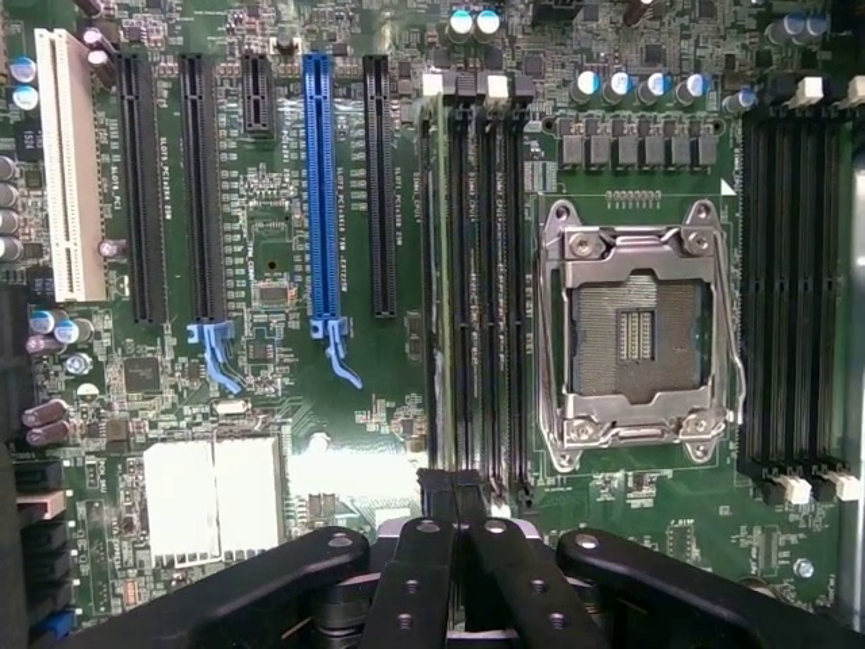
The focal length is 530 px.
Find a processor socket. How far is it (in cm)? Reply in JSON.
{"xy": [638, 354], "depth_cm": 20.4}
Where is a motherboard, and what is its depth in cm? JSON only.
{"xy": [331, 249], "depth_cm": 18.6}
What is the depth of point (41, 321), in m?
0.178
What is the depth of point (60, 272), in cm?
17.1
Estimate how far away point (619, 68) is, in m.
0.198
